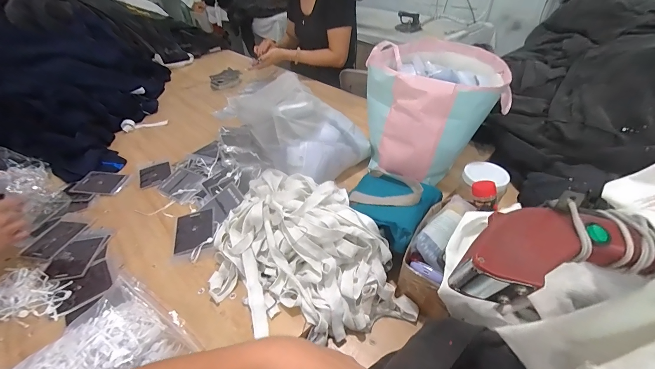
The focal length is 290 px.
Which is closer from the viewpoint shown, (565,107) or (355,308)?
(355,308)

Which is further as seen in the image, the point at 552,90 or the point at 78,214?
the point at 552,90

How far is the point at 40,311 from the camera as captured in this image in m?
0.495

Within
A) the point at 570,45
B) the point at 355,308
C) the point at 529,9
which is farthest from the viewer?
the point at 529,9

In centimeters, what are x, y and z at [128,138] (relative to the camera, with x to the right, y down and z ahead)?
(-67.5, -15.7, 97.9)

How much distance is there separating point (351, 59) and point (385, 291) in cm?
121.6

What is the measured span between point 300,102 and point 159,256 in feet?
1.560

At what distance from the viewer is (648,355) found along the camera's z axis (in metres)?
0.249

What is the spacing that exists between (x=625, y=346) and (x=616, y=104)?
0.697 m

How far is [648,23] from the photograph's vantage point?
0.753 metres

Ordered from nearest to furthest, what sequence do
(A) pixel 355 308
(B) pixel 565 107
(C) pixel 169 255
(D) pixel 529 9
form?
(A) pixel 355 308 → (C) pixel 169 255 → (B) pixel 565 107 → (D) pixel 529 9

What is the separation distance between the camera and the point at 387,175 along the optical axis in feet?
2.124

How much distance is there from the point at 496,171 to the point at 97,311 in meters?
0.768

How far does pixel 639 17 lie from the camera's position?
0.761 meters

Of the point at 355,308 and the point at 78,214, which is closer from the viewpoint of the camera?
the point at 355,308

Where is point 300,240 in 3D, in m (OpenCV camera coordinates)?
(-0.047, 0.096, 0.494)

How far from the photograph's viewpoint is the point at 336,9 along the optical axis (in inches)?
50.31

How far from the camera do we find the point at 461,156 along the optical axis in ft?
2.693

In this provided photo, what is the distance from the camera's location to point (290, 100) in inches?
29.84

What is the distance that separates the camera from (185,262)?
0.575 m

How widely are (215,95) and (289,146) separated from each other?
83.1 centimetres

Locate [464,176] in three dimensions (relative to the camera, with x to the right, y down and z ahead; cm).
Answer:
(30.8, -1.7, 64.8)

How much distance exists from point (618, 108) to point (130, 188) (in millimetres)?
1241
